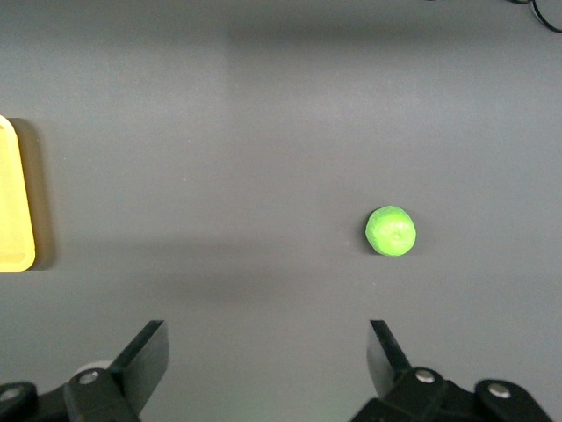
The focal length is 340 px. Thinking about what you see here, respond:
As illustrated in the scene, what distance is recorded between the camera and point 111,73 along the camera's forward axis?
537 mm

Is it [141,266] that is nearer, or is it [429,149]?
[429,149]

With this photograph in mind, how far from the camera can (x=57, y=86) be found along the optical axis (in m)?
0.545

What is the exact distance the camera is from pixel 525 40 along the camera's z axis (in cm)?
50.2

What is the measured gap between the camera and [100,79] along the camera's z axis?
21.25 inches

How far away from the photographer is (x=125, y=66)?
0.534 metres

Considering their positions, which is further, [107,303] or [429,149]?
[107,303]

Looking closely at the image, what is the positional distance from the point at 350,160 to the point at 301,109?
4.42 inches

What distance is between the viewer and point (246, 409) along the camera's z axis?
64.4 cm

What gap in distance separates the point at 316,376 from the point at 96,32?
2.266ft

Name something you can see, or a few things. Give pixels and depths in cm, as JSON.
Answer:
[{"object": "apple", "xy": [392, 232], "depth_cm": 49.8}]

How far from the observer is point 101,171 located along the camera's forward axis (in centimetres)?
56.9

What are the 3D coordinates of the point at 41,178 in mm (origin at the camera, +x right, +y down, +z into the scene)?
(-413, -59, 576)

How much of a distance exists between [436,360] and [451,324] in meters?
0.074

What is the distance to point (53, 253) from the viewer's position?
60.1 cm

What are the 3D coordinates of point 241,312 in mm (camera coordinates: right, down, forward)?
(-75, 179, 606)

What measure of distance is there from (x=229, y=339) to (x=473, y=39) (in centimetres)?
63.4

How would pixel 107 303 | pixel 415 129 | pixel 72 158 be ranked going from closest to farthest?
pixel 415 129, pixel 72 158, pixel 107 303
